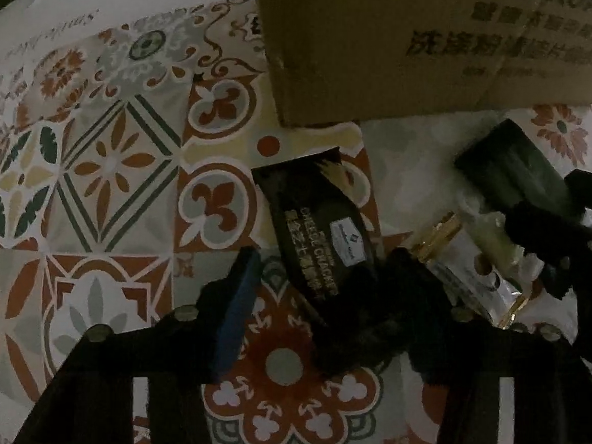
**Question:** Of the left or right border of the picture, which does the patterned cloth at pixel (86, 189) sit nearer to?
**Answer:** Left.

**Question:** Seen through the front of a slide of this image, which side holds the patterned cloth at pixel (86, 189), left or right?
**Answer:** Left.

